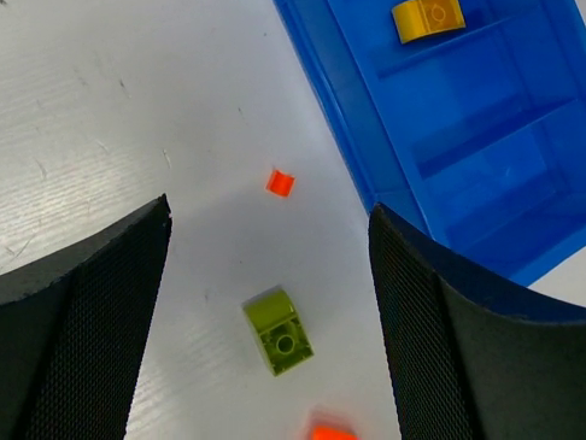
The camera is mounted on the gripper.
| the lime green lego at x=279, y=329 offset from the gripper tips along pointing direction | 1.3 inches |
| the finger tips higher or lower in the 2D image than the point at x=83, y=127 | lower |
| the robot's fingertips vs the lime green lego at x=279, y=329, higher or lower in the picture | higher |
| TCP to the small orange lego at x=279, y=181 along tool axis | 5.1 inches |
